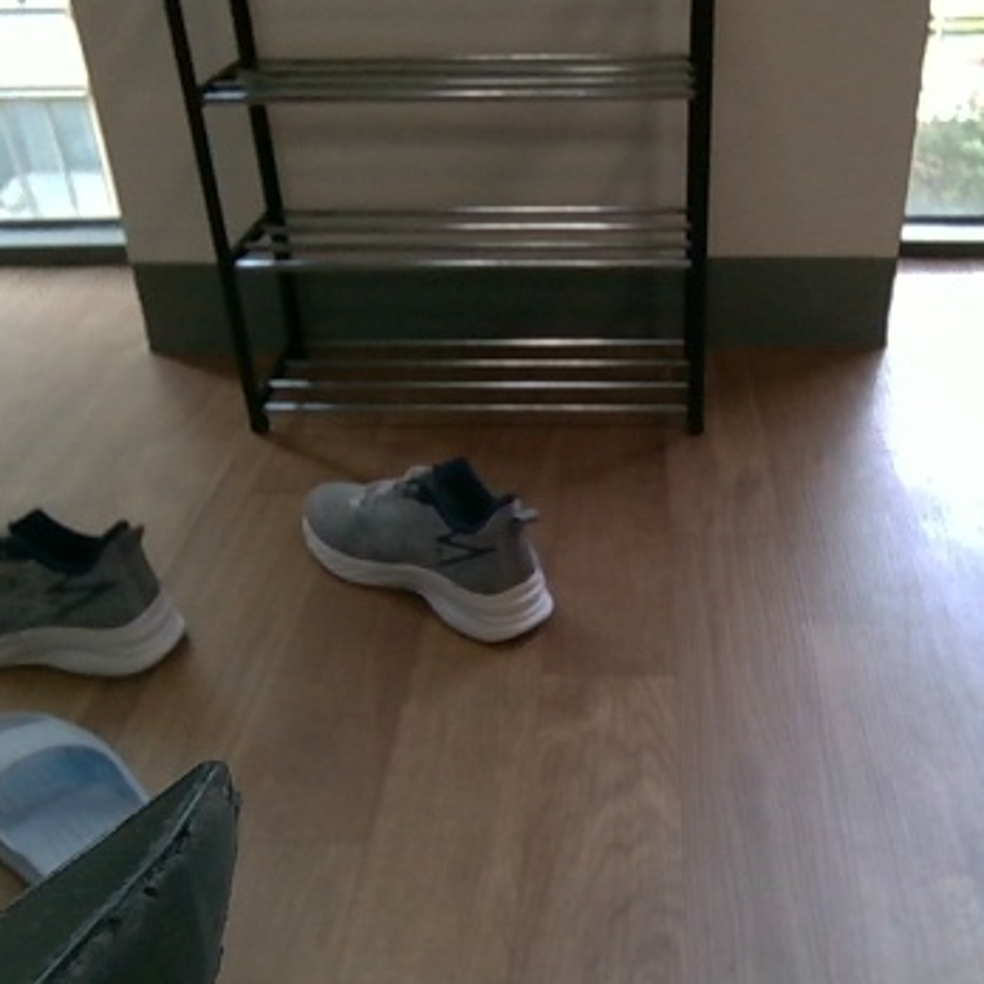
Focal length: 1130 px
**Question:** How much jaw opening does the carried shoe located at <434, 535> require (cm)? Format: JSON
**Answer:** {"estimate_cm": 11.5}

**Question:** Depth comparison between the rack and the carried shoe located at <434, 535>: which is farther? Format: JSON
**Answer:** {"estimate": "rack"}

